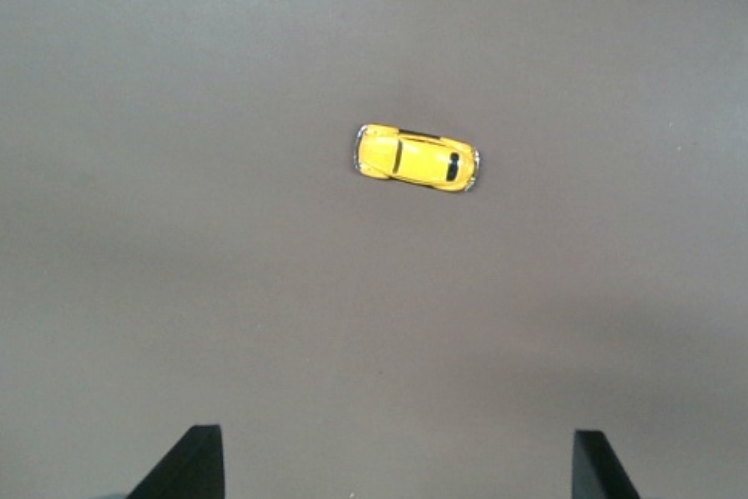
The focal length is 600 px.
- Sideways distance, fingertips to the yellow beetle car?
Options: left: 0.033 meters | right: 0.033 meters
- left: 0.033 meters
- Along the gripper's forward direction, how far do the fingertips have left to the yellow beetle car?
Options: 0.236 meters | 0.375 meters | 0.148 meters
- 0.375 meters
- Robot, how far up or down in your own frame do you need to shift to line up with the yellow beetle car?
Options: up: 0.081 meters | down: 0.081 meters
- up: 0.081 meters
